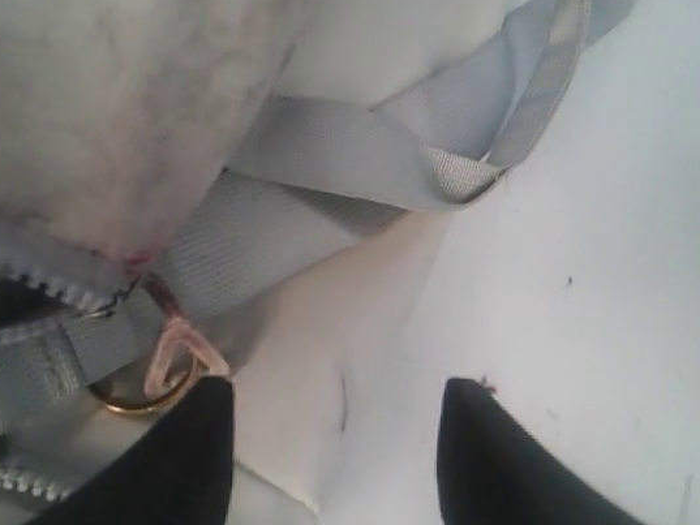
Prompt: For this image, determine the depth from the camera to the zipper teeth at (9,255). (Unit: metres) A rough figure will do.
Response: About 0.12 metres

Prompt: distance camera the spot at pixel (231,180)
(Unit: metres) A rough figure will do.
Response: About 0.20 metres

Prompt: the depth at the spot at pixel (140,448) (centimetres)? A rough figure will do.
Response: About 9 centimetres

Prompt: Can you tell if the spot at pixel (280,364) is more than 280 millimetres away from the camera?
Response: No

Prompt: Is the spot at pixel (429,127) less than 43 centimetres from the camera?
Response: Yes

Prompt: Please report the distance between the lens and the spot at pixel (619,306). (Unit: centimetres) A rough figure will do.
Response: About 35 centimetres

